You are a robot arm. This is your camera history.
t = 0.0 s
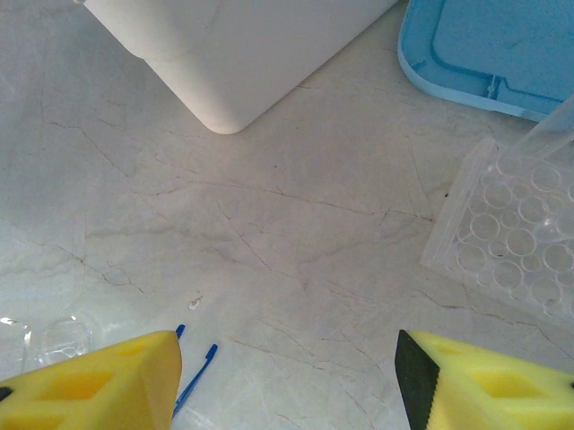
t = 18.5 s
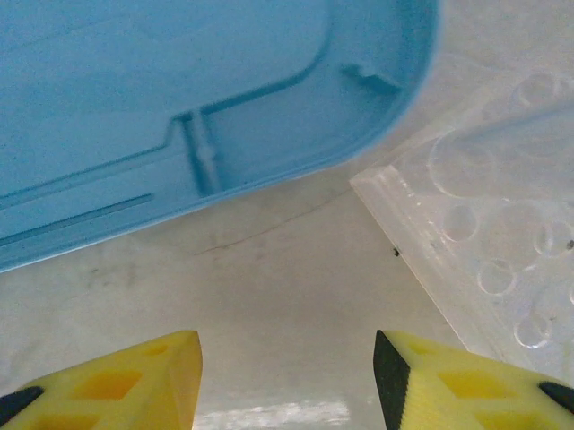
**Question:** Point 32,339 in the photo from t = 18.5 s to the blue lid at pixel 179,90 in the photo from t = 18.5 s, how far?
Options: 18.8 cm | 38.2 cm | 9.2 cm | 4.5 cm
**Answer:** 9.2 cm

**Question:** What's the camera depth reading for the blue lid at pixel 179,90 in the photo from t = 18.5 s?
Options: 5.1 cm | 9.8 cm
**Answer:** 9.8 cm

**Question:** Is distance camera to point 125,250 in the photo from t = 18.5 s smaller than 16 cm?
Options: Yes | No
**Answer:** Yes

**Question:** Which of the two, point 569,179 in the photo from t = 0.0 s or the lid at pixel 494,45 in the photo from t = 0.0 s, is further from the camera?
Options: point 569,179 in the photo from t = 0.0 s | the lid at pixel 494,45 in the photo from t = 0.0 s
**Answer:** the lid at pixel 494,45 in the photo from t = 0.0 s

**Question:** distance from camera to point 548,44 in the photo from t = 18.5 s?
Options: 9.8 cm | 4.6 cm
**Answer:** 9.8 cm

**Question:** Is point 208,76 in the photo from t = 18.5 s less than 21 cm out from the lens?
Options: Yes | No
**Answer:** Yes

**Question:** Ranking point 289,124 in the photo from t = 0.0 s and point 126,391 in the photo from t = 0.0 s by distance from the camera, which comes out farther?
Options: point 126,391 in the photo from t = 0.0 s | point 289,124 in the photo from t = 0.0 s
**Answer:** point 289,124 in the photo from t = 0.0 s

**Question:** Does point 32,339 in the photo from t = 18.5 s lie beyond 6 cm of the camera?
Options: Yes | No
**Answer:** Yes

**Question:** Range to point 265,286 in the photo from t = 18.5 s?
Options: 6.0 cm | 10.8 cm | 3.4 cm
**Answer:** 10.8 cm

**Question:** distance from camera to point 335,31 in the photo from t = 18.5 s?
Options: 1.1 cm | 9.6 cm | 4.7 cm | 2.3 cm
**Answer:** 9.6 cm

